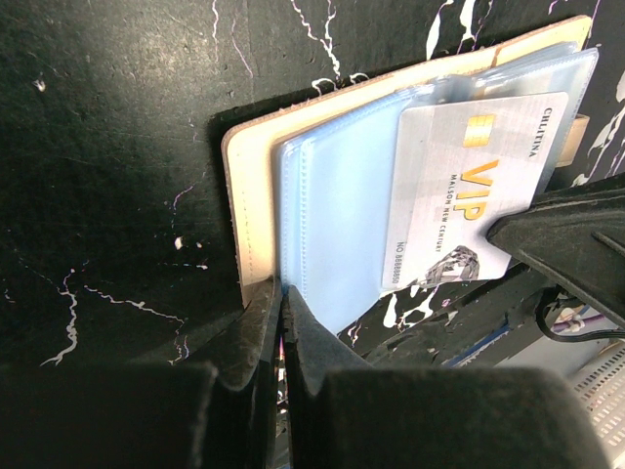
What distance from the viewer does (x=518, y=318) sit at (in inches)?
13.69

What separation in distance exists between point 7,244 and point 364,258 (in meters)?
0.112

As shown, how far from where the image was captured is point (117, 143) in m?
0.094

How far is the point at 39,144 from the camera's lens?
0.278 feet

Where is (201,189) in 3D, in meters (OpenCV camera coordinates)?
(-0.030, -0.012, 0.114)

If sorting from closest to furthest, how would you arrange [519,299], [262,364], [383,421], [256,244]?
[383,421] → [262,364] → [256,244] → [519,299]

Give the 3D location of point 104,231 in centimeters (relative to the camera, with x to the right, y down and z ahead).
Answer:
(-5.3, -0.1, 10.4)

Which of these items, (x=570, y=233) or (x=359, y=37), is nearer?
(x=359, y=37)

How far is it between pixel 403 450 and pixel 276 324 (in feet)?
0.259

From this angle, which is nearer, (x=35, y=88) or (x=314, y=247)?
(x=35, y=88)

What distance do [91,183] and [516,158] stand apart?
13.4 centimetres

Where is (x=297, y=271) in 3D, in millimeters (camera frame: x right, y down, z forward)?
(-5, 12, 138)

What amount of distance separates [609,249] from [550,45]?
8.0 cm

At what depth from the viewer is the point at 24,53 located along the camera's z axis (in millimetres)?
75

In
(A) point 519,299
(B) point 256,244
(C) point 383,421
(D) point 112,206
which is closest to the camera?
(C) point 383,421

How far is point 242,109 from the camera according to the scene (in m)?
0.108

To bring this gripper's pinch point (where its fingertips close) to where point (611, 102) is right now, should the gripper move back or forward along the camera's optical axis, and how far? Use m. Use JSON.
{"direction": "forward", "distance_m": 0.081}

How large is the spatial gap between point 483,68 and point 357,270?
0.081 m

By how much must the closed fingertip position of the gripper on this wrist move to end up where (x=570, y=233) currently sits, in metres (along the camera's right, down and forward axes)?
(0.109, -0.020, 0.015)

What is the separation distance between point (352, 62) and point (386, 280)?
92 mm

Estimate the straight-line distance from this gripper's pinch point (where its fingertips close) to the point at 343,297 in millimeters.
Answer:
29

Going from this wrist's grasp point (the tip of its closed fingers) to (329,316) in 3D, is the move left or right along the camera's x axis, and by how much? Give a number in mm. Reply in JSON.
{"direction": "right", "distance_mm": 18}

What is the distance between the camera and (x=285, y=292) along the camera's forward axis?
132 mm

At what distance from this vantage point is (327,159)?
11.9 cm

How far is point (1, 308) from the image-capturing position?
9.8 cm

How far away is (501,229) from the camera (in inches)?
6.53
